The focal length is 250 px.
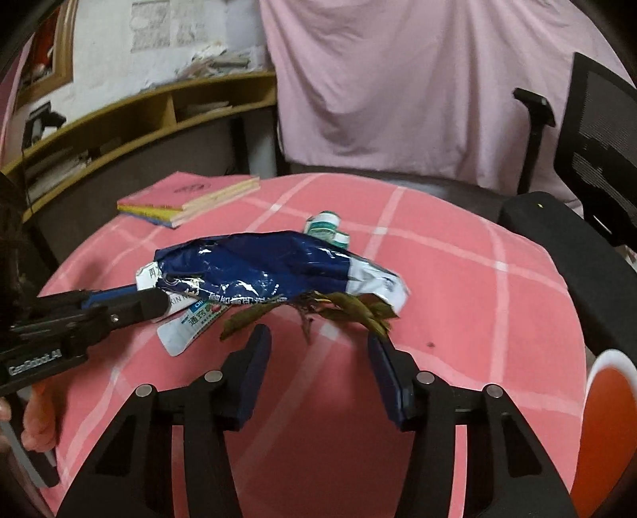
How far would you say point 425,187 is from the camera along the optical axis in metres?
0.879

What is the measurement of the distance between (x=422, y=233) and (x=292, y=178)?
0.185 metres

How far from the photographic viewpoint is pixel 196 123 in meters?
0.616

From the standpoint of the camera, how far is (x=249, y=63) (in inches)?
29.47

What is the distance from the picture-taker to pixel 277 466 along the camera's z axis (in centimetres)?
8.0

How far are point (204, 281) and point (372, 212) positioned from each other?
15.7cm

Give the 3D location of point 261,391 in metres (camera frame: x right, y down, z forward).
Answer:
(-0.027, 0.062, 0.108)

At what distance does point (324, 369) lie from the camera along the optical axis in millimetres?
117

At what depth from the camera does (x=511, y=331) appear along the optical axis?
0.387ft

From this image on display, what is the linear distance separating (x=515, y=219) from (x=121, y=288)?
477 mm

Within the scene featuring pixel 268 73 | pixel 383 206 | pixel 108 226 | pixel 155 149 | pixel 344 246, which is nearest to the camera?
pixel 344 246

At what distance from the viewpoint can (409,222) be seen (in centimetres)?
20.4

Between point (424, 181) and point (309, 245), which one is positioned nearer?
point (309, 245)

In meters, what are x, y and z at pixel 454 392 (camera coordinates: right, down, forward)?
(0.048, 0.044, 0.067)

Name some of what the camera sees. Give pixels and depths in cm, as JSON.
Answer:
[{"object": "white wrapper", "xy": [191, 325], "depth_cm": 13.6}]

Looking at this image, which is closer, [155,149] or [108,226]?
[108,226]

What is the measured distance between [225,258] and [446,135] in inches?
34.40

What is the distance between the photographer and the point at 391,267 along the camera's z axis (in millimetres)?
166
